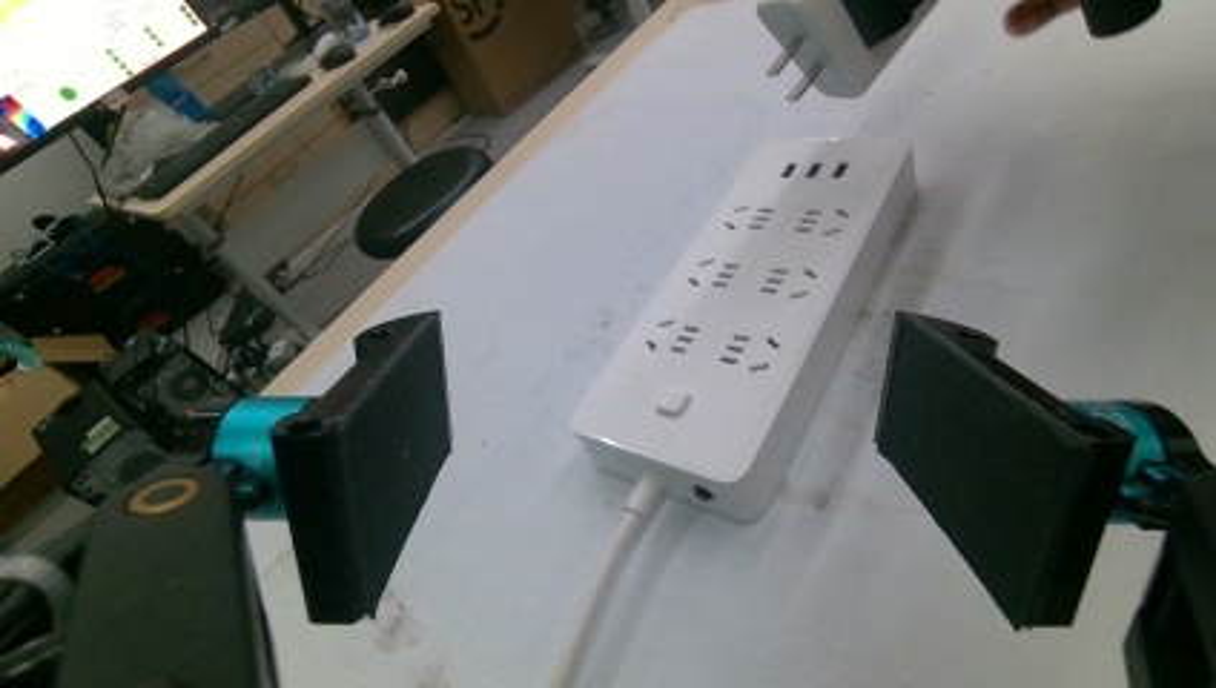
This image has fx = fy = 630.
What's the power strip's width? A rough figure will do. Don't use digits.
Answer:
Nine centimetres.
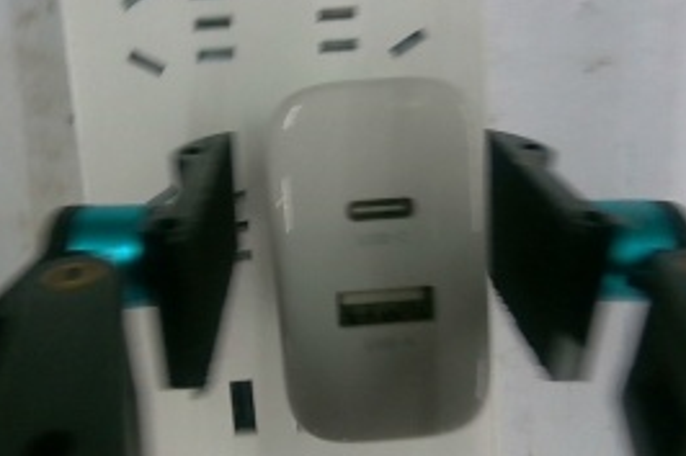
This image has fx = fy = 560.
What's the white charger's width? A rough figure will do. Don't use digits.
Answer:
Four centimetres.
